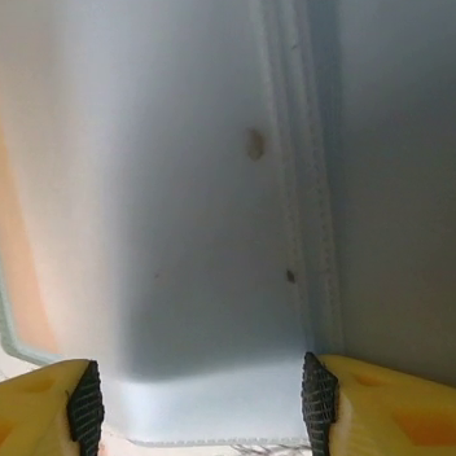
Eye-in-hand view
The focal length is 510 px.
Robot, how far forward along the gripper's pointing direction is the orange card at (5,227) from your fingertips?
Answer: The orange card at (5,227) is 5.2 cm ahead.
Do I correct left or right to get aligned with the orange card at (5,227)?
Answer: Easy: left.
